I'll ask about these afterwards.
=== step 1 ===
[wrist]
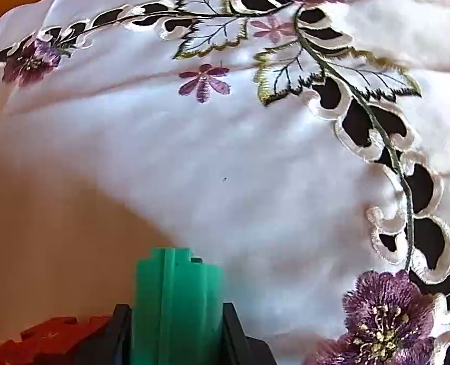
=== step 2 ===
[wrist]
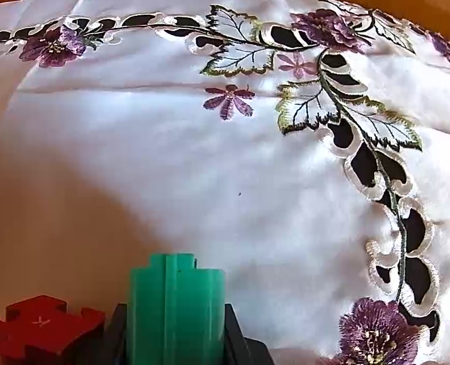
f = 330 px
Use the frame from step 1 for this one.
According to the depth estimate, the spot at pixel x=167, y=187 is 144 mm from the camera.
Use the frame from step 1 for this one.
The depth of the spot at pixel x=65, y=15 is 228 mm.
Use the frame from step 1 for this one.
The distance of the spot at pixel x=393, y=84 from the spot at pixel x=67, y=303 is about 200 mm.
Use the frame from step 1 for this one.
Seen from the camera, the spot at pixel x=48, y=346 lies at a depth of 88 mm.
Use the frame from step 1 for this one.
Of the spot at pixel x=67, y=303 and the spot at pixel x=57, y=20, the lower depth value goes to the spot at pixel x=67, y=303.
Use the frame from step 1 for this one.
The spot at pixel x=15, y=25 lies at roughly 243 mm from the camera.
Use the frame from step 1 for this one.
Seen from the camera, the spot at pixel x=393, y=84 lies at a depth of 159 mm.
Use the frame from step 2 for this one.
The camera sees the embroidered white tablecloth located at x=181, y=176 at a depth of 150 mm.
